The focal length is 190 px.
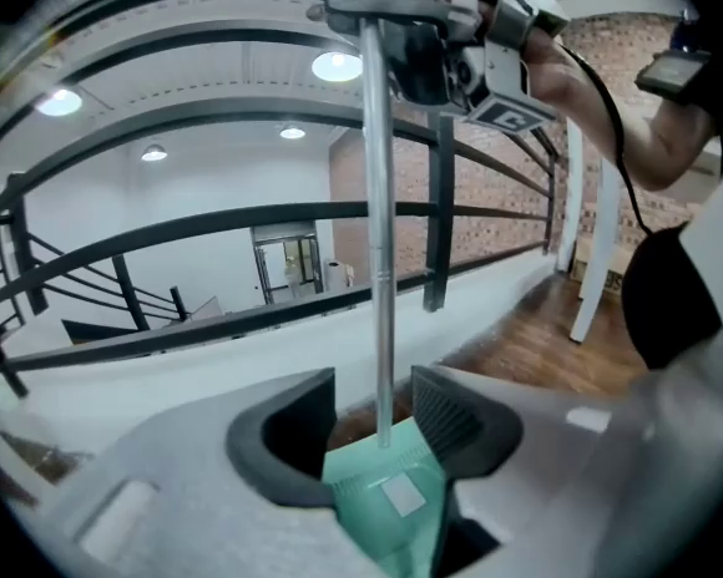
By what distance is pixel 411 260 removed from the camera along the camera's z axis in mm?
2915

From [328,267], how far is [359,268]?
1.24 m

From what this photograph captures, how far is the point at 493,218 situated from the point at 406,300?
1.85 metres

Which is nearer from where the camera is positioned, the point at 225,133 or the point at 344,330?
the point at 344,330

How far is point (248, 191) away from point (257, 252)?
1.57 metres

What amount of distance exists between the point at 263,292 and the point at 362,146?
167.93 inches

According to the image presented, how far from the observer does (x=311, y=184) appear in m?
4.55

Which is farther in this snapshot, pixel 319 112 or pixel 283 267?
pixel 283 267

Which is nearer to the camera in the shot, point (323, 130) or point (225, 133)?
point (225, 133)

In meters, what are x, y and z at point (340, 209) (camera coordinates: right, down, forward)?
(-0.036, -0.138, 0.309)

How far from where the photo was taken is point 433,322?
0.47 m

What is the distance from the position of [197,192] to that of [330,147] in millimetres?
3525

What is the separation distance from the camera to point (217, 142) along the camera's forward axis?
3000mm

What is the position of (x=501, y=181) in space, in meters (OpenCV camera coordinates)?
(1.395, -1.059, 1.432)

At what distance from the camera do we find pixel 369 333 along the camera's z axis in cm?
44.1

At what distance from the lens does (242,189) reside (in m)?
3.77

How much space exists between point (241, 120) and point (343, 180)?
461.5cm

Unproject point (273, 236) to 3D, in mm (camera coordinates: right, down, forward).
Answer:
(-2418, -1435, 4779)

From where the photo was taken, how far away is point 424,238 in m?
2.55

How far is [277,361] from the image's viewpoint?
0.36m

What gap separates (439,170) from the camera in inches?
14.90

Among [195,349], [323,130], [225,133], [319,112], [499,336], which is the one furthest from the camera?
[323,130]

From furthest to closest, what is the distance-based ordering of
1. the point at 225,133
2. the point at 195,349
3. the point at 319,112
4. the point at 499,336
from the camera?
the point at 225,133
the point at 499,336
the point at 195,349
the point at 319,112
